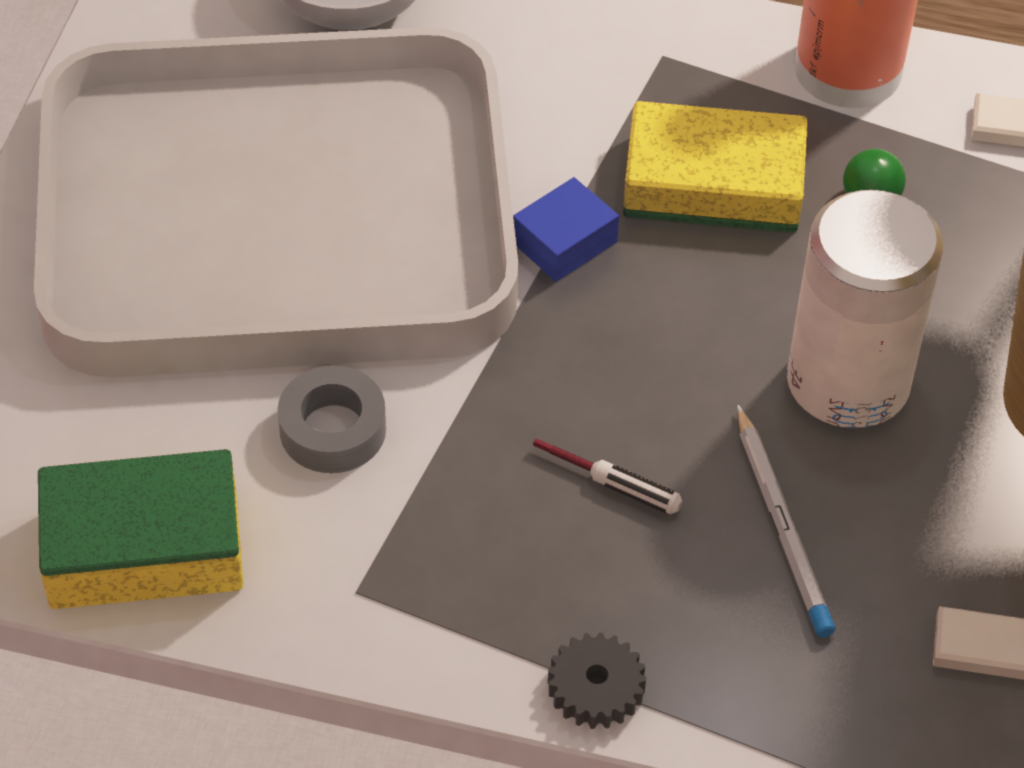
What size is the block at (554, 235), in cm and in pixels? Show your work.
True size ≈ 5.2 cm
Edges: (525, 254), (604, 203)
Size in the image = √((604 − 525)² + (254 − 203)²) = 94 px
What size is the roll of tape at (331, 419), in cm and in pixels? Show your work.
True size ≈ 5.5 cm
Edges: (278, 419), (385, 419)
Size in the image = 385 − 278 = 107 px
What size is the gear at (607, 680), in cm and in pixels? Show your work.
True size ≈ 4.7 cm
Edges: (548, 680), (645, 680)
Size in the image = 645 − 548 = 97 px
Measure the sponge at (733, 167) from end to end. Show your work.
True size ≈ 9.8 cm
Edges: (628, 158), (803, 174)
Size in the image = √((803 − 628)² + (174 − 158)²) = 176 px
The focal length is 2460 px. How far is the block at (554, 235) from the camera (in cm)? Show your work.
Distance = focal length × true size ÷ size in the image = 2460 × 5.2 ÷ 94 = 136.1 cm
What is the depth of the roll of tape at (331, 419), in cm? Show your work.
Distance = focal length × true size ÷ size in the image = 2460 × 5.5 ÷ 107 = 126.4 cm
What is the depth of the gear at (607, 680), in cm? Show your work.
Distance = focal length × true size ÷ size in the image = 2460 × 4.7 ÷ 97 = 119.2 cm
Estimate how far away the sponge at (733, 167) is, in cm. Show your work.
Distance = focal length × true size ÷ size in the image = 2460 × 9.8 ÷ 176 = 137.0 cm
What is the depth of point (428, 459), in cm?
128.7
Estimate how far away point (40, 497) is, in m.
1.224
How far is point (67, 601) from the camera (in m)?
1.222
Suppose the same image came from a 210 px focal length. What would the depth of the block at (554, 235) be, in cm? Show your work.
Distance = focal length × true size ÷ size in the image = 210 × 5.2 ÷ 94 = 11.6 cm
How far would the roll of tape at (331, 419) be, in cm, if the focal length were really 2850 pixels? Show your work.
Distance = focal length × true size ÷ size in the image = 2850 × 5.5 ÷ 107 = 146.5 cm
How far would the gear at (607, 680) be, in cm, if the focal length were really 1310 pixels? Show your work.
Distance = focal length × true size ÷ size in the image = 1310 × 4.7 ÷ 97 = 63.5 cm
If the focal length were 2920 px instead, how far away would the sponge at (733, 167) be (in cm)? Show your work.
Distance = focal length × true size ÷ size in the image = 2920 × 9.8 ÷ 176 = 162.6 cm
